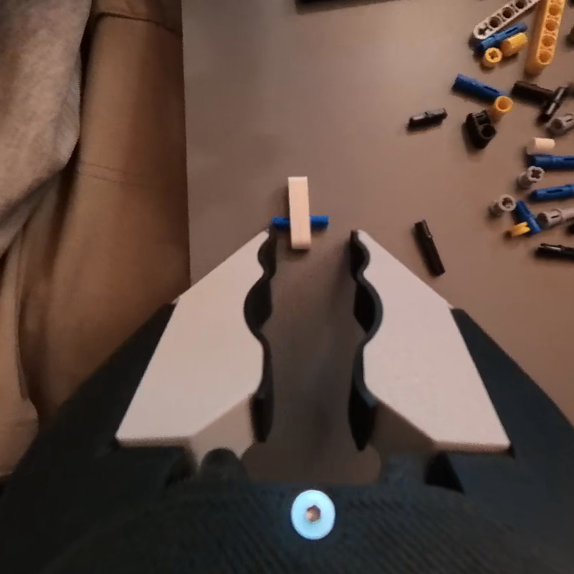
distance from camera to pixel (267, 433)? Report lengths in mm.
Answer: 81 mm
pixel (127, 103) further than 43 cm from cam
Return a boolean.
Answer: False
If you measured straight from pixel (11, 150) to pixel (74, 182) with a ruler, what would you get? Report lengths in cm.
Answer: 3.0 cm
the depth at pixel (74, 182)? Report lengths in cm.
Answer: 18.6 cm
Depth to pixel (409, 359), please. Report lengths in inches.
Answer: 3.1 in
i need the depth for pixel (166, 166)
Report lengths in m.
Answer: 0.182 m
